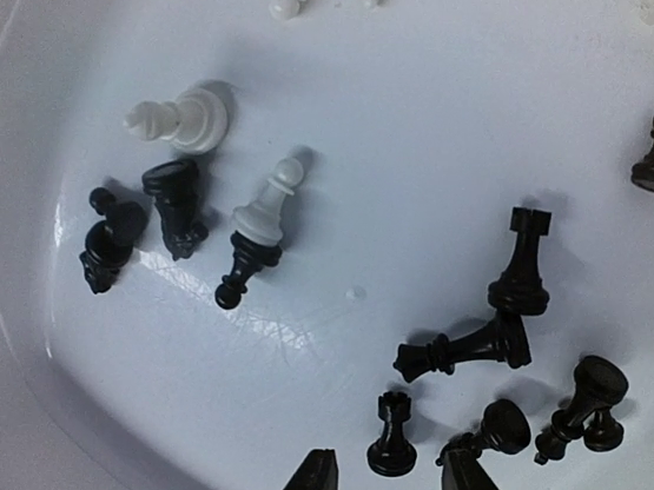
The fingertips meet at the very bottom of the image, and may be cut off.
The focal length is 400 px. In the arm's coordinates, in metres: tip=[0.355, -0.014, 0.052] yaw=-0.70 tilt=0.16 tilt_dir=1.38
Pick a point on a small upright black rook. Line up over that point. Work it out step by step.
Small upright black rook: pixel (391, 435)
Spot straight below the gripper: (397, 397)
Error right in the image ≈ -0.001 m
Error up in the image ≈ -0.014 m
Image right, in the arm's axes = (cos(yaw), sin(yaw)) = (cos(-0.70), sin(-0.70)) = (0.765, -0.644)
Image up, in the arm's axes = (-sin(yaw), cos(yaw)) = (0.644, 0.765)
Move = error right × image right + error up × image up = -0.001 × (0.765, -0.644) + (-0.014) × (0.644, 0.765) = (-0.010, -0.010) m
Goal = tip + move = (0.355, -0.014) + (-0.010, -0.010) = (0.345, -0.024) m
Length of the move = √((-0.010)² + (-0.010)²) = 0.014 m
Lined up before the move (within 0.02 m)? 0.014 < 0.02, so yes
